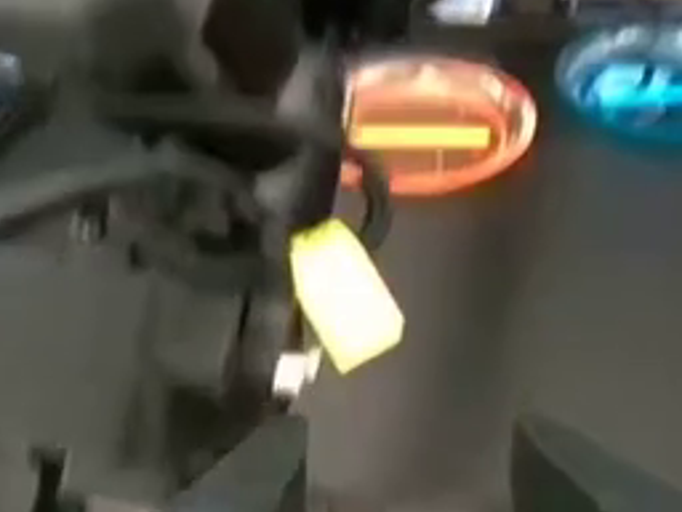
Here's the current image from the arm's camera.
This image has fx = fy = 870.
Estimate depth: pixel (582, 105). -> Depth: 59.0 cm.
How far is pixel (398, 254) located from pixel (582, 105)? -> Around 19.7 cm, point to point.
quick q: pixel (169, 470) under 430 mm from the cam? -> Yes
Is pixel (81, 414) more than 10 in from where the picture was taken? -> No
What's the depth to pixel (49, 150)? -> The depth is 59.2 cm.
